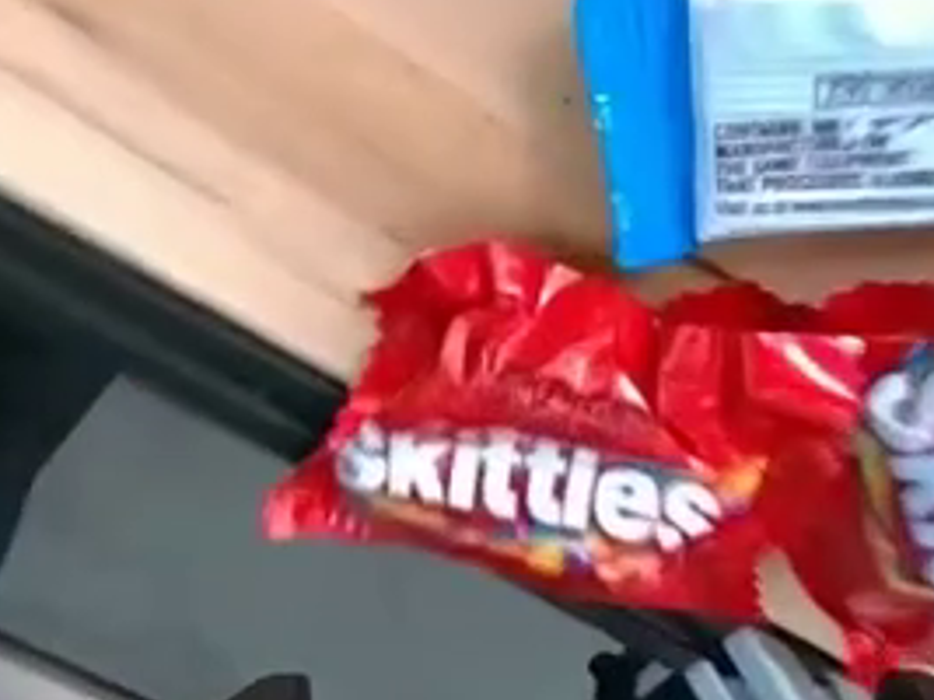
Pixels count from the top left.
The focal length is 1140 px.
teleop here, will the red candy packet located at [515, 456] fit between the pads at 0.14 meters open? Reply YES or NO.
YES
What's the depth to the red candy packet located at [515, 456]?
About 6.2 inches.
